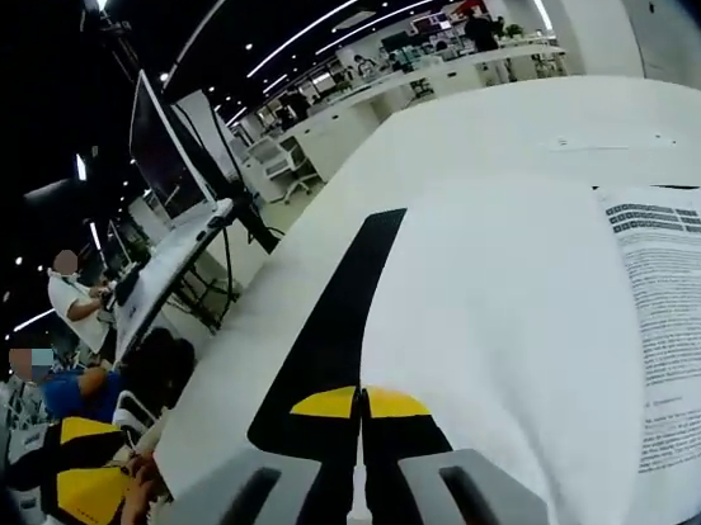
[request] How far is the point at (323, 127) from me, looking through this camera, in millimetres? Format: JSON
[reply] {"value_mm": 2328}
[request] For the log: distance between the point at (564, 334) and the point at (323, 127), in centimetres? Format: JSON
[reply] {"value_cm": 260.9}
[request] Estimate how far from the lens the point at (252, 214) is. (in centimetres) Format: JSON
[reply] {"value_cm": 51.5}
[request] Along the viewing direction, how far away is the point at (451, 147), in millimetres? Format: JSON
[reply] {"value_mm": 419}
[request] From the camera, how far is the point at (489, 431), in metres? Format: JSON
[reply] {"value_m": 0.114}
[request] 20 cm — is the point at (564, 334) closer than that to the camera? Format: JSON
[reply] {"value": true}
